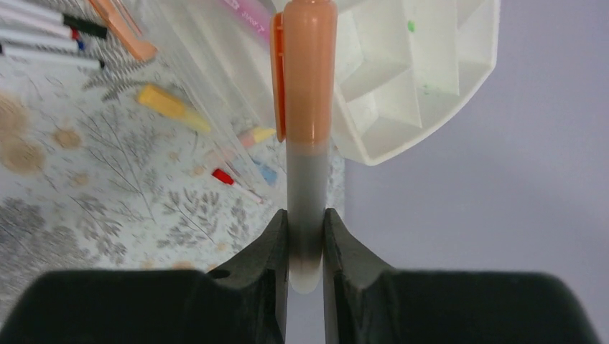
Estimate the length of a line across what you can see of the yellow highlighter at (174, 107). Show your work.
Real size ≈ 8.4 cm
Endpoints: (141, 91), (209, 125)
Size in the image = √((209 - 141)² + (125 - 91)²) = 76 px
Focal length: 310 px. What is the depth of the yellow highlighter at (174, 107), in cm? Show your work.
Distance = focal length × real size / size in the image = 310 × 8.4 / 76 = 34.3 cm
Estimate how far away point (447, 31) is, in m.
0.246
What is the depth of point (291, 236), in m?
0.122
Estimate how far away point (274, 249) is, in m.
0.092
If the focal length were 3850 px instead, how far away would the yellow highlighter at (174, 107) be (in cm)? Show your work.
Distance = focal length × real size / size in the image = 3850 × 8.4 / 76 = 425.5 cm
